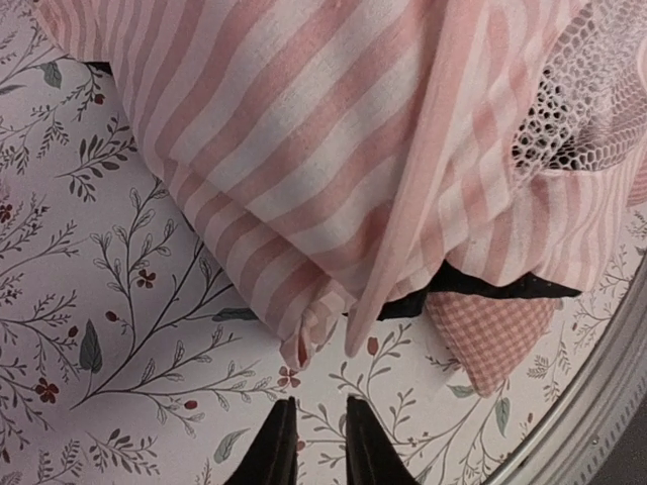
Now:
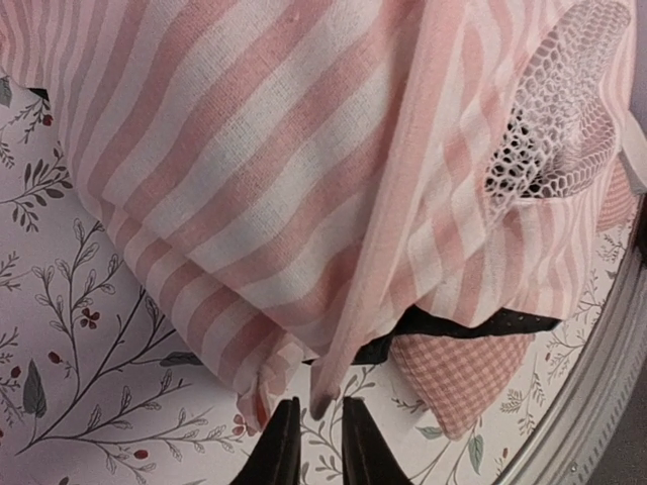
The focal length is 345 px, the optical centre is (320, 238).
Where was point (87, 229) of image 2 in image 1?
[143, 197]
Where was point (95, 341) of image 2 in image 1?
[151, 299]
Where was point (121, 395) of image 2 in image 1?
[175, 349]
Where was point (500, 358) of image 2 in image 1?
[528, 318]
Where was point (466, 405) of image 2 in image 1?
[496, 362]
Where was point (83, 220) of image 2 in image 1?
[139, 189]
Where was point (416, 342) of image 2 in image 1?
[450, 299]
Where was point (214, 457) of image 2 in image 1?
[259, 407]
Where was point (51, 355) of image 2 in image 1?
[108, 314]
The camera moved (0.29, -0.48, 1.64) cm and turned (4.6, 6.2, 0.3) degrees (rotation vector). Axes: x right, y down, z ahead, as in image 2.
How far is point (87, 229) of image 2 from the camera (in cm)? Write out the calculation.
Match in image 1: (143, 197)
Lens distortion: too large to triangulate
Depth ≈ 16.6 cm
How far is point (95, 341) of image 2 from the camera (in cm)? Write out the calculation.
Match in image 1: (151, 299)
Lens distortion: too large to triangulate
Depth ≈ 15.4 cm
